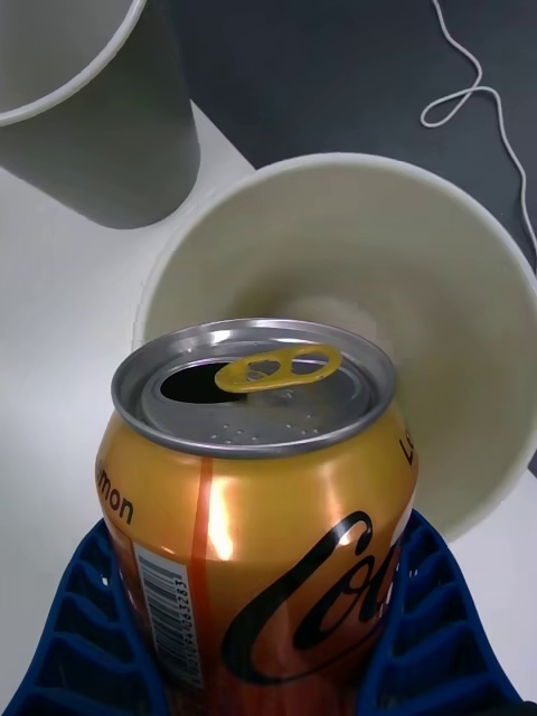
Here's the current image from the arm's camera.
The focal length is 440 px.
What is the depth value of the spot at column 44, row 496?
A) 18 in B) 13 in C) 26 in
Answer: A
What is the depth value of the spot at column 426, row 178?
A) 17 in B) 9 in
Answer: B
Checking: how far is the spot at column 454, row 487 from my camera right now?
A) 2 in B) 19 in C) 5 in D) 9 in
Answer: D
